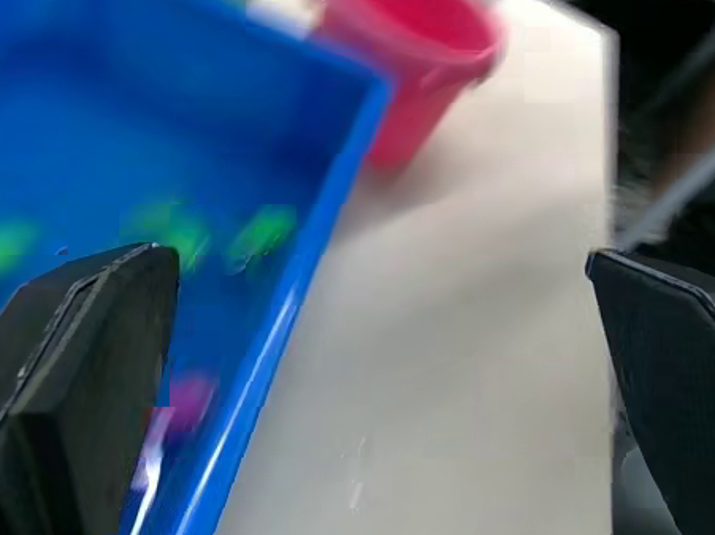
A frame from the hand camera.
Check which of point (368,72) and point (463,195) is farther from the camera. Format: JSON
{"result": "point (463,195)"}

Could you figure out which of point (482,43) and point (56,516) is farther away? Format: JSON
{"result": "point (482,43)"}

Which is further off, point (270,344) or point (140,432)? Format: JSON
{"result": "point (270,344)"}

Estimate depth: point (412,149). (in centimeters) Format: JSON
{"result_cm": 37.7}

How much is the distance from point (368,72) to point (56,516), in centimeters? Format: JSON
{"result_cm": 27.1}

